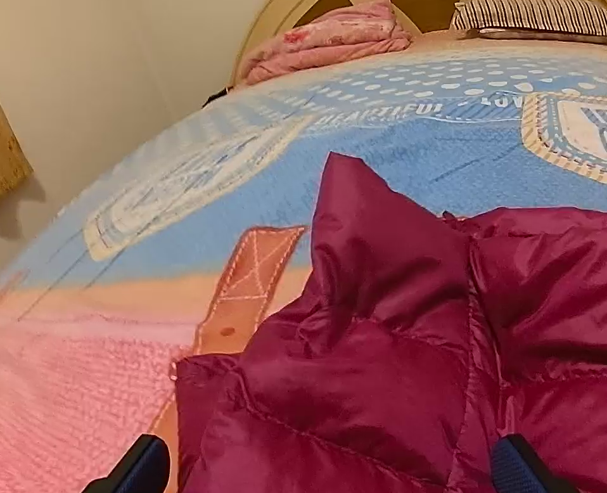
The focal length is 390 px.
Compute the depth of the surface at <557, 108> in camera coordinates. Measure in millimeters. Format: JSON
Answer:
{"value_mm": 359}
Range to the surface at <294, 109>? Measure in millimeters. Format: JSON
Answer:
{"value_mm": 638}
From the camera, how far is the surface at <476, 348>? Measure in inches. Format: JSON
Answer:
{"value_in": 4.1}
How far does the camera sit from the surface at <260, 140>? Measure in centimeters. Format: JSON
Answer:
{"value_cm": 50.6}
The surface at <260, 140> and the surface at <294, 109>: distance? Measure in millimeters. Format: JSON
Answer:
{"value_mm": 166}
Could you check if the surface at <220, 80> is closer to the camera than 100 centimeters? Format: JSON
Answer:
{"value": false}
